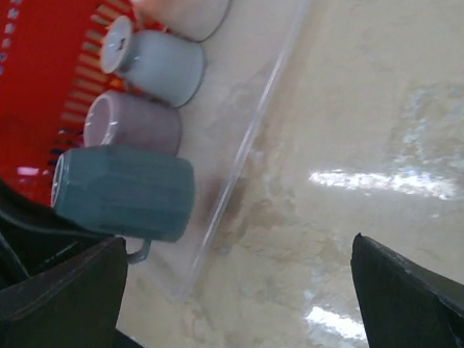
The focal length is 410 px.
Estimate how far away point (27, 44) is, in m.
0.45
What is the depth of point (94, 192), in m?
0.34
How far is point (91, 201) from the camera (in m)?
0.34
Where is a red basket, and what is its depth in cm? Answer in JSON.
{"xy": [6, 70], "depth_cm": 43.9}
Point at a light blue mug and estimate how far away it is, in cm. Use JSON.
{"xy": [115, 190], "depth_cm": 35.0}
